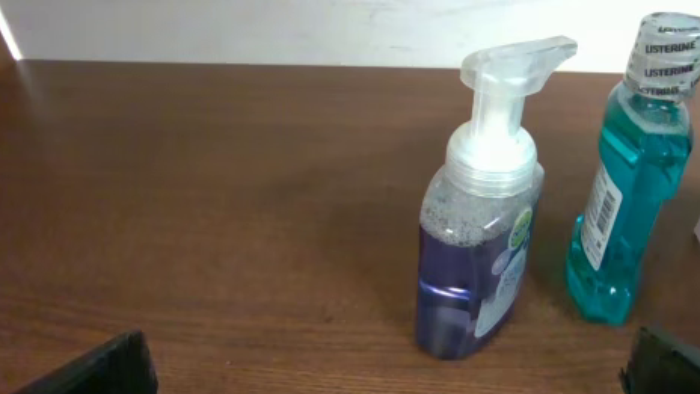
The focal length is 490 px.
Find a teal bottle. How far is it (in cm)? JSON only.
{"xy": [646, 127], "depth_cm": 23.3}
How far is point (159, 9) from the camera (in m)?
0.609
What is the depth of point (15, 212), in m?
0.387
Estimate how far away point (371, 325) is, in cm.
29.3
